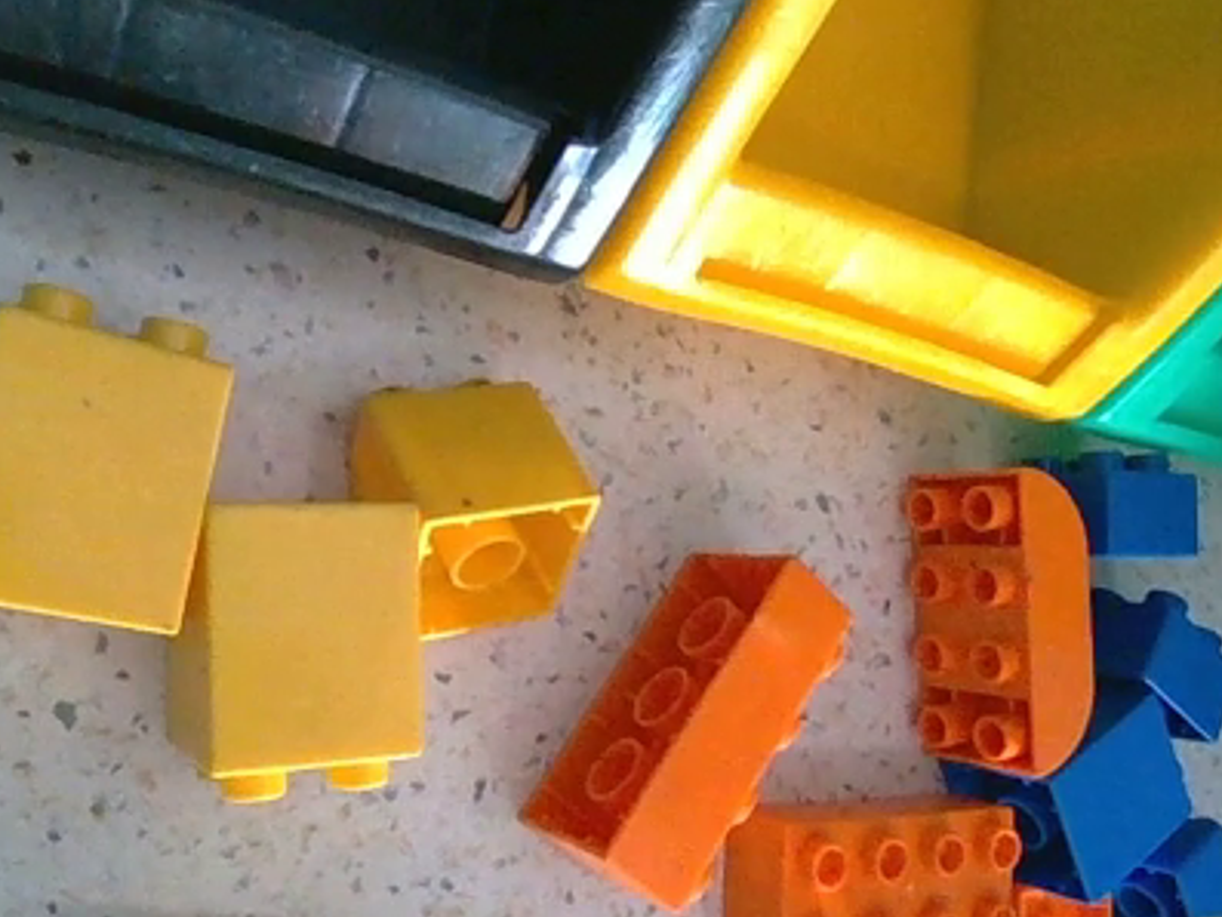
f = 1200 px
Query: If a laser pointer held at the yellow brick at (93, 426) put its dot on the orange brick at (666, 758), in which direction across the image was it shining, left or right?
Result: right
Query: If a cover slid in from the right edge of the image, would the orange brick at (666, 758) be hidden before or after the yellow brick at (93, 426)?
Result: before
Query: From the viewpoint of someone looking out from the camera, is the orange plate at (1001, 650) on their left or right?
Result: right
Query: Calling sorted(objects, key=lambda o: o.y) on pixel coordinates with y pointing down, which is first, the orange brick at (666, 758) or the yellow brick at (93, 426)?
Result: the yellow brick
